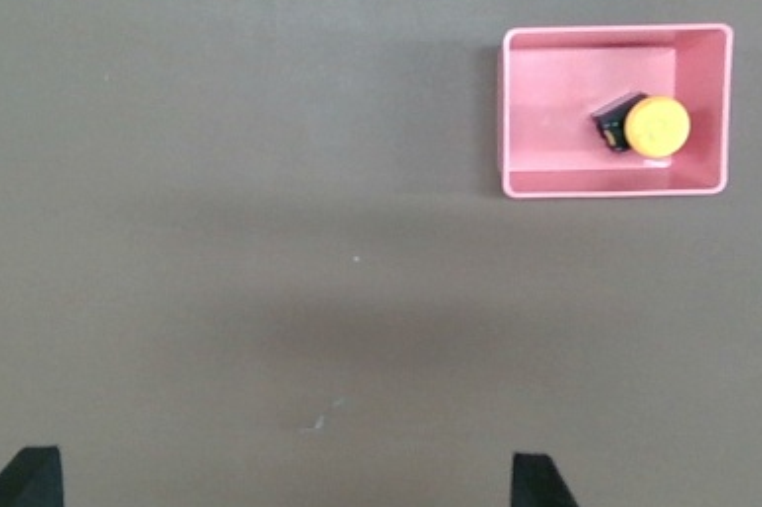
In which direction, right or left, would the yellow button seen at [658, 123] travel across the frame if it were brought toward the middle?
left
With sorted(objs, key=lambda o: o.x), would the pink box seen at [561, 73] appear after or before a detection at the image's centre column?
after
